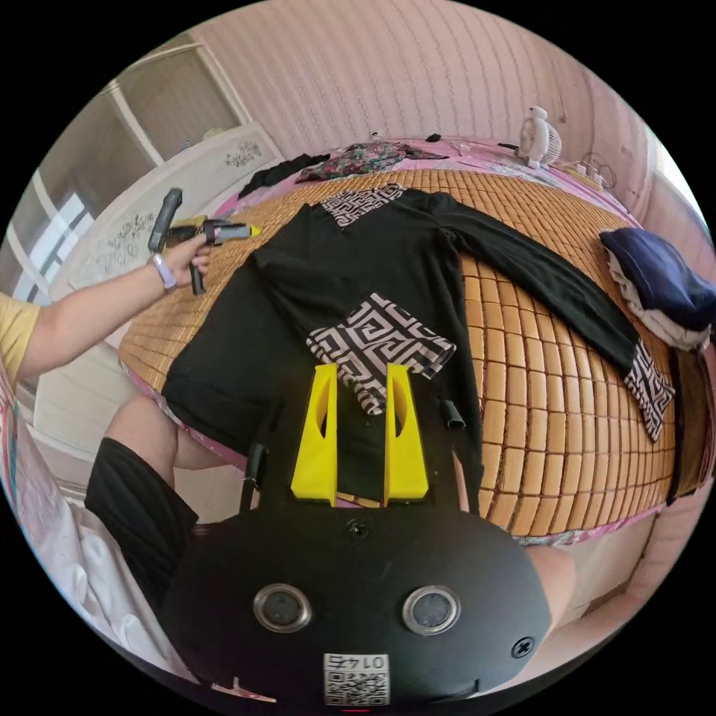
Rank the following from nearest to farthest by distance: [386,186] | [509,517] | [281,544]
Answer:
[281,544] → [509,517] → [386,186]

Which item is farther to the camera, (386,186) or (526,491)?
(386,186)

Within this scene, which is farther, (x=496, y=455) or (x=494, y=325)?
(x=494, y=325)

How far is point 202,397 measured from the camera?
0.782ft

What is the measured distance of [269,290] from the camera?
294 mm

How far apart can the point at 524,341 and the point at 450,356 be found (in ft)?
0.314

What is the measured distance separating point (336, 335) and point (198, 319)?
0.336m

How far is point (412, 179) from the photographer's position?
0.422 m

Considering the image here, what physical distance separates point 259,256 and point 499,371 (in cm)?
41.2

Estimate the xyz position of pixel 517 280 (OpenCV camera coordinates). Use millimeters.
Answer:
(202, -108, 205)

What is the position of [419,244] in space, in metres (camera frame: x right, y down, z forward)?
(0.090, -0.177, 0.269)

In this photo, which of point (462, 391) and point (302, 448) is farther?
point (462, 391)

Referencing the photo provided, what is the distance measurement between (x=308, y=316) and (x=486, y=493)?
0.874 ft

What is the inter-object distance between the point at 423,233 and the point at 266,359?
0.959ft

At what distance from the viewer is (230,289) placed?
326mm

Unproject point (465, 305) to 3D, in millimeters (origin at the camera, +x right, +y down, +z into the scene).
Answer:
(120, -67, 211)

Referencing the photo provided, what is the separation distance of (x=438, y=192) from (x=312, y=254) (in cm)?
28.3

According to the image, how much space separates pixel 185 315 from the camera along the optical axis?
15.13 inches

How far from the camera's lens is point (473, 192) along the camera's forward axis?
0.338 meters

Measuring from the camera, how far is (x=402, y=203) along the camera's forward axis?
0.341 metres

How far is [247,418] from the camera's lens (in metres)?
0.213

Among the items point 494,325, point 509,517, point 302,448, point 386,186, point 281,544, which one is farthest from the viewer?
point 386,186

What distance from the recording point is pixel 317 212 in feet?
1.330
